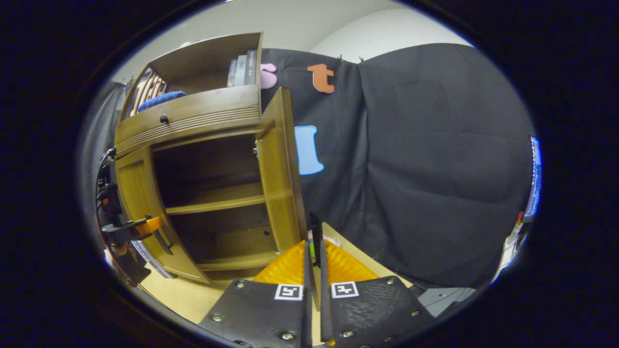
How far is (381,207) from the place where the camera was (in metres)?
0.999

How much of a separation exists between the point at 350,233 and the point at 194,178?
1.136m

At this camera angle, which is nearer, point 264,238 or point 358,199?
point 264,238

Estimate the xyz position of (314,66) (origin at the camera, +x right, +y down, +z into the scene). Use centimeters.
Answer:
(3.0, -85.9, 80.3)

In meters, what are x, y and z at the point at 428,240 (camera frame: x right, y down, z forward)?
(0.737, 0.443, 0.675)

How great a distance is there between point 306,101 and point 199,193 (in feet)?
2.659

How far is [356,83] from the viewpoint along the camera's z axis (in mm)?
902

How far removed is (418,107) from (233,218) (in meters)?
1.193

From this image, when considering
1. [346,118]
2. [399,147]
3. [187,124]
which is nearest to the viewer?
[187,124]

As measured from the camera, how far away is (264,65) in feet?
2.263

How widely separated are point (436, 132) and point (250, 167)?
0.941 metres

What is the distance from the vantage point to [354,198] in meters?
1.058

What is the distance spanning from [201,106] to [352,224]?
1.208m

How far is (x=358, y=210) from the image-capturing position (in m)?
1.116

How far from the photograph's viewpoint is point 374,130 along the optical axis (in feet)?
3.021

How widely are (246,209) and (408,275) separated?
1.291m

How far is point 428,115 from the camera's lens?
1.890 feet

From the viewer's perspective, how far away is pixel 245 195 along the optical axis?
18.77 inches

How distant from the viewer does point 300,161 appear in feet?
2.874

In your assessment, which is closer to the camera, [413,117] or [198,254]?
[198,254]

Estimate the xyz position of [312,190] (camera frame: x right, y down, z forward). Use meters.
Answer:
(0.015, 0.088, 0.934)

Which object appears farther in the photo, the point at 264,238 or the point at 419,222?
the point at 419,222

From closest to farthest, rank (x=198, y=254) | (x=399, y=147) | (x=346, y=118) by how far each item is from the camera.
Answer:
1. (x=198, y=254)
2. (x=399, y=147)
3. (x=346, y=118)
